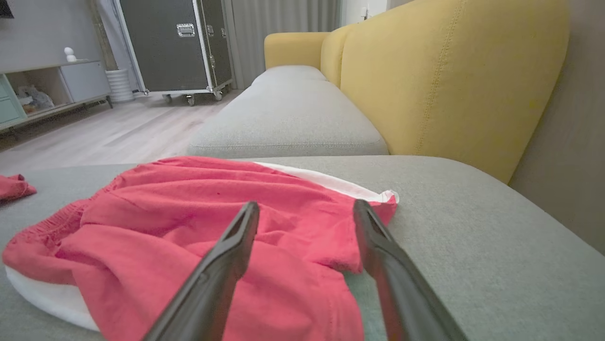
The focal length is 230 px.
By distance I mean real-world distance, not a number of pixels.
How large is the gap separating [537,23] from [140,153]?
1774 mm

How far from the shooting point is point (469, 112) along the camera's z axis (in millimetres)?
509

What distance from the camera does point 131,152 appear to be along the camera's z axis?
143.6 cm

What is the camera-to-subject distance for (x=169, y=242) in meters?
0.185

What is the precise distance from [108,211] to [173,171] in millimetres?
74

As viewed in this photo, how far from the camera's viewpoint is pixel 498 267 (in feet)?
0.687

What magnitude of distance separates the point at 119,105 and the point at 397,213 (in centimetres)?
332.2

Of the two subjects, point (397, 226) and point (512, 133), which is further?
point (512, 133)

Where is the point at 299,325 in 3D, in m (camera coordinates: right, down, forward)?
(-0.002, 0.081, 0.139)

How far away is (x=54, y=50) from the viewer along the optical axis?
2111mm

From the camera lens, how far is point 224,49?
2779 millimetres

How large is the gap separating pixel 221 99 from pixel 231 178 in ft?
9.204

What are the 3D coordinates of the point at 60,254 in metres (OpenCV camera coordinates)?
(-0.205, 0.055, 0.188)

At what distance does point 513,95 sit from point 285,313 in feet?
2.113

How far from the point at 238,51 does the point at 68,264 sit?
11.910 feet

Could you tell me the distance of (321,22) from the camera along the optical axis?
9.914 ft

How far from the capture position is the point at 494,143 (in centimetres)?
54.8

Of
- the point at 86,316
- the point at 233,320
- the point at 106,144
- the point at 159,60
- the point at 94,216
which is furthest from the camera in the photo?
the point at 159,60

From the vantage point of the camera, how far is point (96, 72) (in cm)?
221.9

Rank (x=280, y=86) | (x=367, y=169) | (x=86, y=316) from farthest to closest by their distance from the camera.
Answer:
(x=280, y=86)
(x=367, y=169)
(x=86, y=316)

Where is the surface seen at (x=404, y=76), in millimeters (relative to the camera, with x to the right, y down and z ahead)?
(257, -288, 586)

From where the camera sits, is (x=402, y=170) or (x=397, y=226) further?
(x=402, y=170)

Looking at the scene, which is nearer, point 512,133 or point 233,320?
point 233,320
